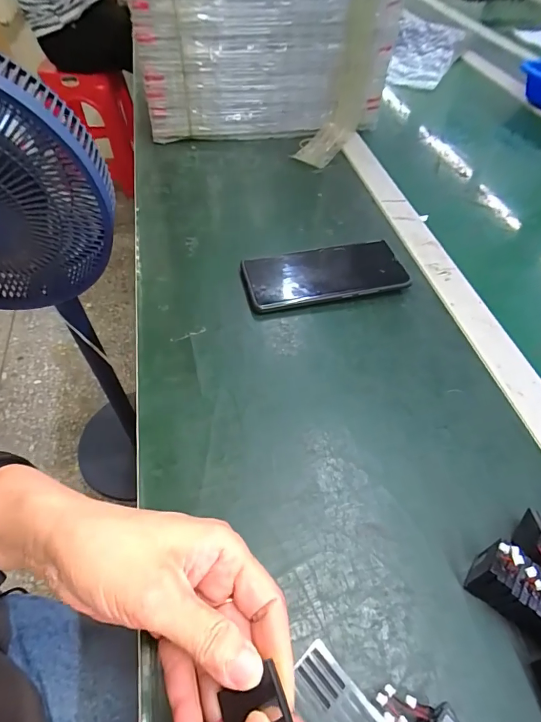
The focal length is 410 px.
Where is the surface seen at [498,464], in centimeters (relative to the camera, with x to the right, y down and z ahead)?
(16.9, 7.6, 30.0)

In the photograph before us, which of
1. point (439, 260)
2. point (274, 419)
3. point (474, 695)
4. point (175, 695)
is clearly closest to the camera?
point (175, 695)

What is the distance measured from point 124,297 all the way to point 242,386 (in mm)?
1148

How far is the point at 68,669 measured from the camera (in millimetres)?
352

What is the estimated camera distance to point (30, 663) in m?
0.345

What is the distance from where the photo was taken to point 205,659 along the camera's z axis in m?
0.182

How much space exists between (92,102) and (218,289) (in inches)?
58.82

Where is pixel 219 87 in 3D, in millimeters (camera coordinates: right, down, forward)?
(-68, -365, 542)

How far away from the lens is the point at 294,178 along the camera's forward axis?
1.794 ft

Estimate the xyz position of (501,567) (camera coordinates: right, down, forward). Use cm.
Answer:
(13.0, 11.6, 22.9)

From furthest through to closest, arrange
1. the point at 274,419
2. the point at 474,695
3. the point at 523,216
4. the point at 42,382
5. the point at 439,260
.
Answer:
the point at 42,382 → the point at 523,216 → the point at 439,260 → the point at 274,419 → the point at 474,695

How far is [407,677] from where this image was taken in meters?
0.223

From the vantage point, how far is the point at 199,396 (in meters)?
0.330

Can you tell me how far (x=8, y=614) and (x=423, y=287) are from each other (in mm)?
508

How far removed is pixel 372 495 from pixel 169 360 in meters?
0.197

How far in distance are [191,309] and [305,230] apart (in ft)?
0.618

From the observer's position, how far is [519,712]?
0.705ft

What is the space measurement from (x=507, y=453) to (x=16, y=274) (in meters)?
0.579

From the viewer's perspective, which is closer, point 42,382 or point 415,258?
point 415,258

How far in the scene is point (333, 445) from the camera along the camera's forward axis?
306 millimetres

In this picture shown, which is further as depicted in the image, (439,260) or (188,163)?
(188,163)

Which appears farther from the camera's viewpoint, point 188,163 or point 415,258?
point 188,163

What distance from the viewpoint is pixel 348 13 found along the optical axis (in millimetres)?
515
